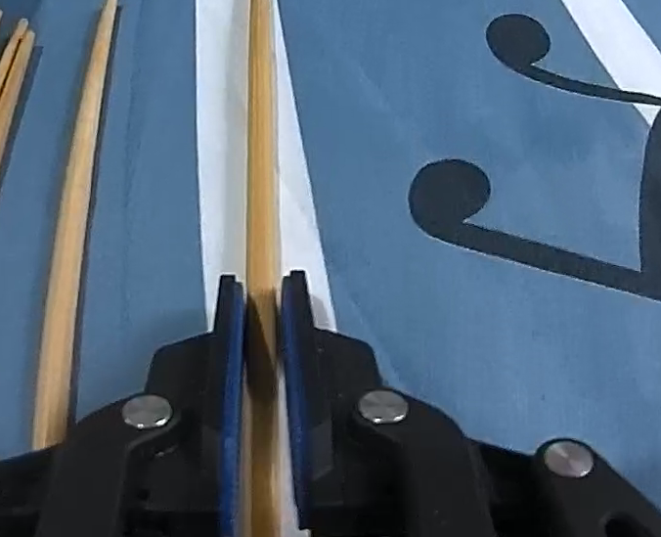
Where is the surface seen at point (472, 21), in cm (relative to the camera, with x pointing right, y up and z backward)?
(4.9, 7.9, -18.3)

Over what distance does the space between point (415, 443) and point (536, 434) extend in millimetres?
58

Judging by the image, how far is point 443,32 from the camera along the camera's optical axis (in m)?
0.180

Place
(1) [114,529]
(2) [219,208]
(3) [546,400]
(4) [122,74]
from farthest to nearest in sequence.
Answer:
1. (4) [122,74]
2. (2) [219,208]
3. (3) [546,400]
4. (1) [114,529]

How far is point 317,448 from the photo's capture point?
0.258 ft

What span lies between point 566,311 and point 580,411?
2.4cm

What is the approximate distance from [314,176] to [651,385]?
0.099 m

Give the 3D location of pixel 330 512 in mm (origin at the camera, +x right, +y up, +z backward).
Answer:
(1, -31, -72)

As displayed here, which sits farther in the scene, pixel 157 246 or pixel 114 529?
pixel 157 246

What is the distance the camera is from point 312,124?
0.527 feet

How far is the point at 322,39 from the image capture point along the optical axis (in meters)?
0.178

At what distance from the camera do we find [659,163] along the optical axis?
155 millimetres

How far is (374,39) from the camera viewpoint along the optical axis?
17.7 cm

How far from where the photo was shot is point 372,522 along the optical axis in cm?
7.3

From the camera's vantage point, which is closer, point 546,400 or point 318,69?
point 546,400

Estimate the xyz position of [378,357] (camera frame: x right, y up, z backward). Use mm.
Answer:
(11, -19, -130)

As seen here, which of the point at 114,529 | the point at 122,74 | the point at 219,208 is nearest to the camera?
the point at 114,529

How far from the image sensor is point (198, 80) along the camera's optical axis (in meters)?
0.169

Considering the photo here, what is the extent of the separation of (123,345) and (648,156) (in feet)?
0.489

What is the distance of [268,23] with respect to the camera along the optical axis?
0.178m

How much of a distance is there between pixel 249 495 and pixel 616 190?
11.9cm

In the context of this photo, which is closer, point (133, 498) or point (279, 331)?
point (133, 498)

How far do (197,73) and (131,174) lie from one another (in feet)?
0.132
